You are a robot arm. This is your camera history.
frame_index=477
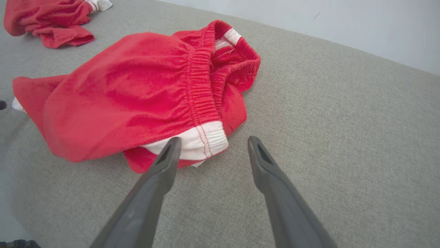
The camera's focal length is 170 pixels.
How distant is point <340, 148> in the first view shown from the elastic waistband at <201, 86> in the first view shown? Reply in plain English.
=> distance from the elastic waistband at <201, 86> in the first view shown to point <340, 148> in the first view shown is roughly 0.147 m
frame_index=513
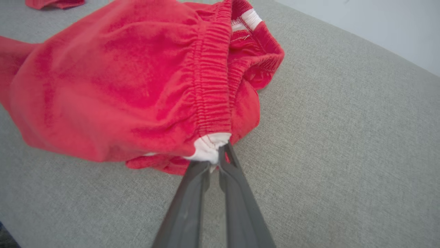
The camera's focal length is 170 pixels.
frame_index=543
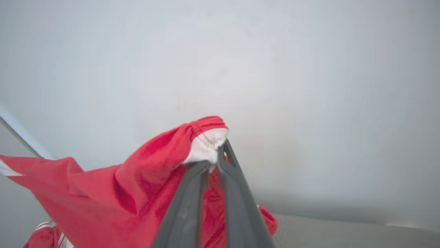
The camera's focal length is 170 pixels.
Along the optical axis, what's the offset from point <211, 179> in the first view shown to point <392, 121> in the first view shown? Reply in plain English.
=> Point <392, 121> in the first view shown sits deeper in the scene than point <211, 179> in the first view shown, by 0.034 m.
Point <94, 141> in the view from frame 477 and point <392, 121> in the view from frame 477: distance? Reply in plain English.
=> The straight-line distance between point <94, 141> in the view from frame 477 and point <392, 121> in the view from frame 477 is 0.292 m.
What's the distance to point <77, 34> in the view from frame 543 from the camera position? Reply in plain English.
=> In camera coordinates, point <77, 34> in the view from frame 543 has a depth of 0.395 m.
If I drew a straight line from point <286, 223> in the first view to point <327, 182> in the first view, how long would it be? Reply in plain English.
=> Between point <286, 223> in the first view and point <327, 182> in the first view, the distance is 0.112 m.
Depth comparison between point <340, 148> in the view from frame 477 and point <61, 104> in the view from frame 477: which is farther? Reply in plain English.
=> Of point <340, 148> in the view from frame 477 and point <61, 104> in the view from frame 477, the camera is farther from point <340, 148> in the view from frame 477.
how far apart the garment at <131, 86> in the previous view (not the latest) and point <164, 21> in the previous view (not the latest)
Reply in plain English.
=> The distance of the garment at <131, 86> in the previous view (not the latest) from point <164, 21> in the previous view (not the latest) is about 0.044 m.
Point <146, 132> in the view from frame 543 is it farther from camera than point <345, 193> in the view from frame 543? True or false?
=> true
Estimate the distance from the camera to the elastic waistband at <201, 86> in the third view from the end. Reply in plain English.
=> The camera is separated from the elastic waistband at <201, 86> in the third view from the end by 0.124 m.
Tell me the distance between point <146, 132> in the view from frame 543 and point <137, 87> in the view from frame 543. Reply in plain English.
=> The Euclidean distance from point <146, 132> in the view from frame 543 to point <137, 87> in the view from frame 543 measures 0.152 m.
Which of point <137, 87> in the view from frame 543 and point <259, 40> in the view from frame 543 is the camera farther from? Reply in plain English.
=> Between point <137, 87> in the view from frame 543 and point <259, 40> in the view from frame 543, the one lying at greater depth is point <137, 87> in the view from frame 543.
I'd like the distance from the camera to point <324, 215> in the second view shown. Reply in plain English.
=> Relative to the camera, point <324, 215> in the second view shown sits at a depth of 0.123 m.
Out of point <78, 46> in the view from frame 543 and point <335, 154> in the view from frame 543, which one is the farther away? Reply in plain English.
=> Of point <78, 46> in the view from frame 543 and point <335, 154> in the view from frame 543, the one sitting further away is point <78, 46> in the view from frame 543.
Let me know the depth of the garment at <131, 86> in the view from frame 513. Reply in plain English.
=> The garment at <131, 86> in the view from frame 513 has a depth from the camera of 0.100 m.
